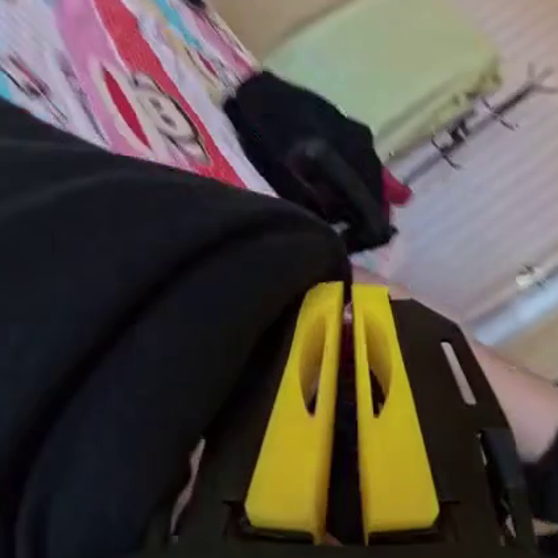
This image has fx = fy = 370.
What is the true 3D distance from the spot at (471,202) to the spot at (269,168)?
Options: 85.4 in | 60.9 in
85.4 in
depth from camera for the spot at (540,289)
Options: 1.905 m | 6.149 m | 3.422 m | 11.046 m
1.905 m
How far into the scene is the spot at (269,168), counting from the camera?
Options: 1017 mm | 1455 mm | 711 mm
711 mm
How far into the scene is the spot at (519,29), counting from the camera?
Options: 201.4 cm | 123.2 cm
201.4 cm
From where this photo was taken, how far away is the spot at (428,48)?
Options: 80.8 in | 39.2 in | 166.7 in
80.8 in
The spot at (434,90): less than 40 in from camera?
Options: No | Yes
No
